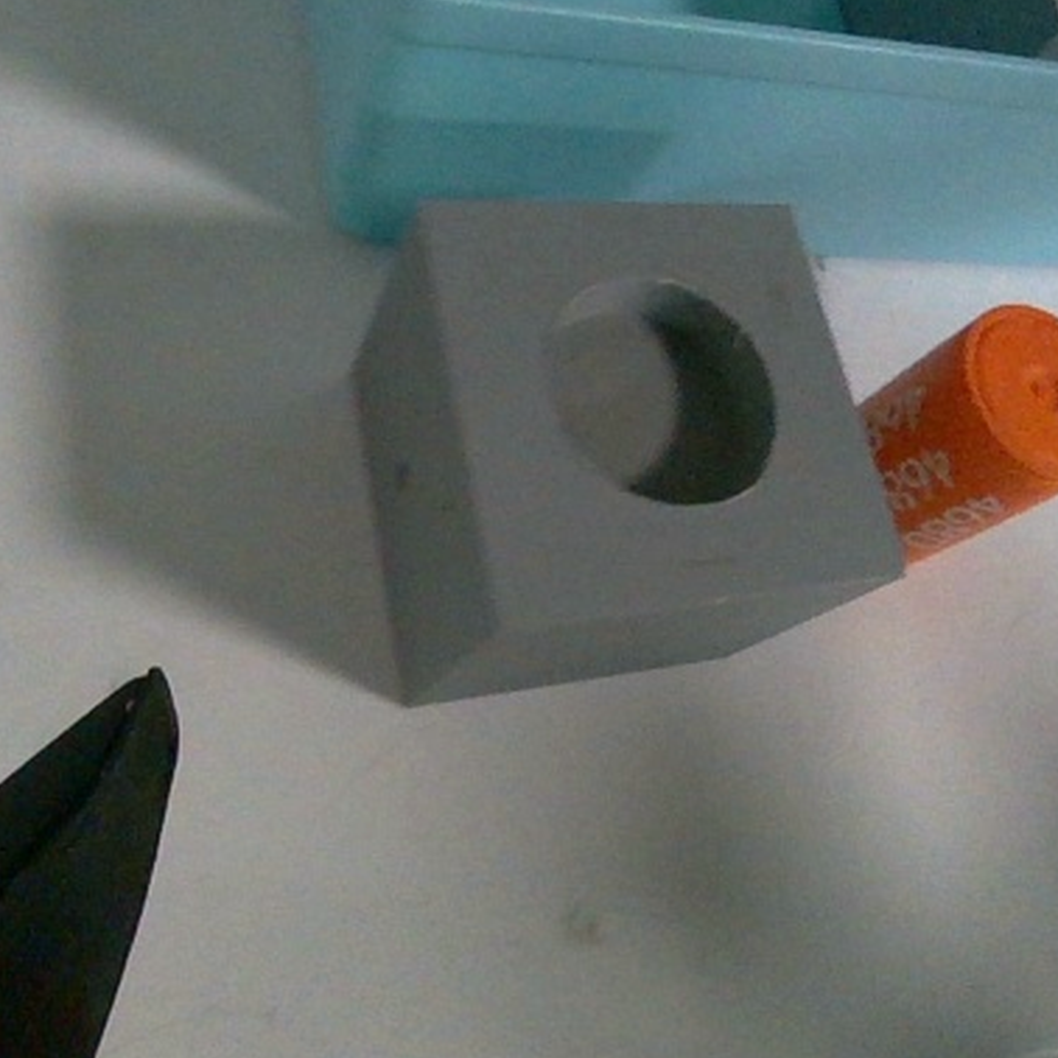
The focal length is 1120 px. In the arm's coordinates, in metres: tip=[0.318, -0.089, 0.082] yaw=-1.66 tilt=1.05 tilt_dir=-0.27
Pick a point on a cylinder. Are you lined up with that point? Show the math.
Cylinder: pixel (997, 429)
Spot straight below the gripper: (301, 895)
Gap right in the picture: about 0.128 m
Gap up in the picture: about 0.093 m
Picture right, in the arm's axes = (cos(yaw), sin(yaw)) = (cos(-1.66), sin(-1.66)) = (-0.089, -0.996)
Picture up, in the arm's axes = (-sin(yaw), cos(yaw)) = (0.996, -0.089)
Move = gap right * picture right + gap up * picture up = 0.128 * (-0.089, -0.996) + 0.093 * (0.996, -0.089) = (0.081, -0.136) m
New position = tip + move = (0.318, -0.089) + (0.081, -0.136) = (0.399, -0.225) m
Distance to move = sqrt(0.081^2 + (-0.136)^2) = 0.158 m
Lined up (within 0.02 m)? 0.158 >= 0.02, so no
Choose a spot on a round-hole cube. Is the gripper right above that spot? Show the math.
Round-hole cube: pixel (608, 438)
Spot straight below the gripper: (301, 895)
Gap right in the picture: about 0.042 m
Gap up in the picture: about 0.081 m
Picture right, in the arm's axes = (cos(yaw), sin(yaw)) = (cos(-1.66), sin(-1.66)) = (-0.089, -0.996)
Picture up, in the arm's axes = (-sin(yaw), cos(yaw)) = (0.996, -0.089)
Move = gap right * picture right + gap up * picture up = 0.042 * (-0.089, -0.996) + 0.081 * (0.996, -0.089) = (0.077, -0.049) m
New position = tip + move = (0.318, -0.089) + (0.077, -0.049) = (0.395, -0.138) m
Distance to move = sqrt(0.077^2 + (-0.049)^2) = 0.091 m
Lined up (within 0.02 m)? 0.091 >= 0.02, so no
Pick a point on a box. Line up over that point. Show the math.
Box: pixel (452, 76)
Spot straight below the gripper: (301, 895)
Gap right in the picture: about 0.001 m
Gap up in the picture: about 0.154 m
Picture right, in the arm's axes = (cos(yaw), sin(yaw)) = (cos(-1.66), sin(-1.66)) = (-0.089, -0.996)
Picture up, in the arm's axes = (-sin(yaw), cos(yaw)) = (0.996, -0.089)
Move = gap right * picture right + gap up * picture up = 0.001 * (-0.089, -0.996) + 0.154 * (0.996, -0.089) = (0.153, -0.015) m
New position = tip + move = (0.318, -0.089) + (0.153, -0.015) = (0.471, -0.104) m
Distance to move = sqrt(0.153^2 + (-0.015)^2) = 0.154 m
Lined up already (within 0.02 m)? 0.154 >= 0.02, so no
